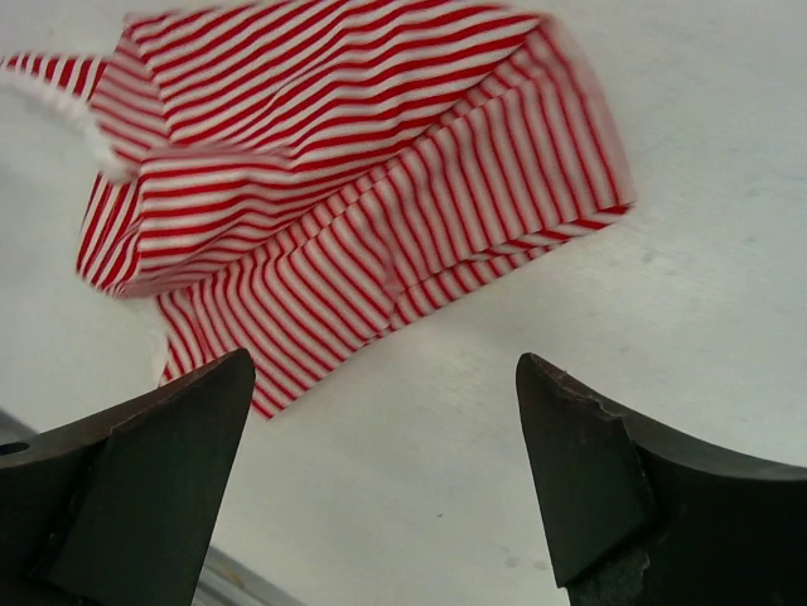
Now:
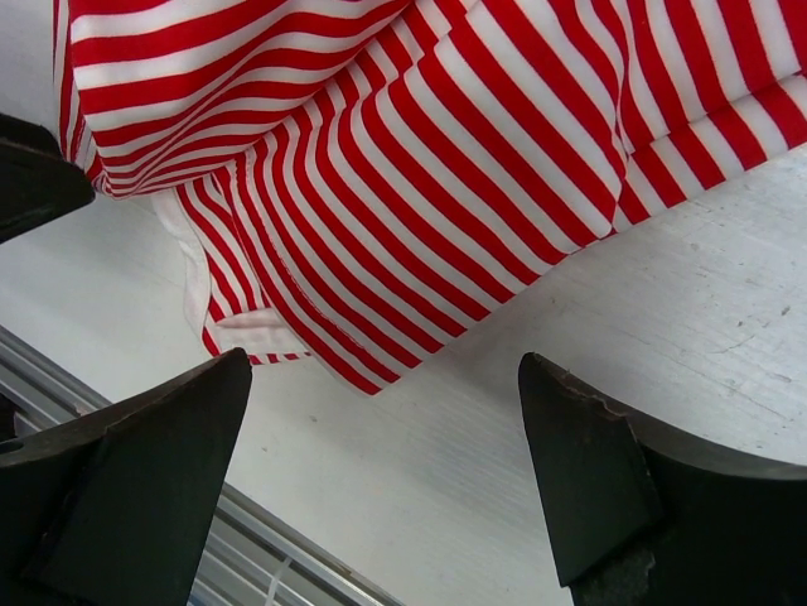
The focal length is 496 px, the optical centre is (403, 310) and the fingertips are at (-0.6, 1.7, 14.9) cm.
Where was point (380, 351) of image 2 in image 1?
[273, 391]
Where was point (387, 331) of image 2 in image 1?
[277, 378]
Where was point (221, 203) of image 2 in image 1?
[184, 307]
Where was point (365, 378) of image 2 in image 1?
[265, 407]
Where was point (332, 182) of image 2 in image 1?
[253, 299]
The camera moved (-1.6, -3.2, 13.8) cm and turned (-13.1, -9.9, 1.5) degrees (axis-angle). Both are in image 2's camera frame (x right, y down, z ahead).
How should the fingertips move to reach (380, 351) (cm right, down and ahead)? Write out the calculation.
Match in image 1: (273, 391)
Lens distortion: small
With the camera's turn undone = (273, 391) rotated by (13.1, 9.9, -1.5) degrees = (363, 278)
Disparity in y = 278 − 351 = -73 px
Pixels from centre = 278 − 310 = -32 px
Depth = (focal length × move down − pixels from centre × move ahead) ÷ disparity = (496 × (-3.2) − (-32) × 13.8) ÷ (-73) = (-1587.2 − (-441.6)) ÷ (-73) = -1145.6 ÷ (-73) = 15.7 cm
Right of the camera = (x − centre x) × depth ÷ focal length = (380 − 403) × 15.7 ÷ 496 = -0.7 cm
Down from the camera = (y − centre y) × depth ÷ focal length = (351 − 310) × 15.7 ÷ 496 = 1.3 cm
Offset = (right, down, depth) − fingertips = (-0.7, 1.3, 15.7) − (-0.6, 1.7, 14.9) = (-0.1, -0.4, 0.8) cm
Between the fingers? maybe
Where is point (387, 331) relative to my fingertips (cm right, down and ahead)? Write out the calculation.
Match in image 1: (277, 378)
Lens distortion: small
With the camera's turn undone = (277, 378) rotated by (13.1, 9.9, -1.5) degrees = (366, 266)
Disparity in y = 266 − 331 = -65 px
Pixels from centre = 266 − 310 = -44 px
Depth = (focal length × move down − pixels from centre × move ahead) ÷ disparity = (496 × (-3.2) − (-44) × 13.8) ÷ (-65) = (-1587.2 − (-607.2)) ÷ (-65) = -980 ÷ (-65) = 15.1 cm
Right of the camera = (x − centre x) × depth ÷ focal length = (387 − 403) × 15.1 ÷ 496 = -0.5 cm
Down from the camera = (y − centre y) × depth ÷ focal length = (331 − 310) × 15.1 ÷ 496 = 0.6 cm
Offset = (right, down, depth) − fingertips = (-0.5, 0.6, 15.1) − (-0.6, 1.7, 14.9) = (0.1, -1.1, 0.2) cm
Between the fingers? maybe
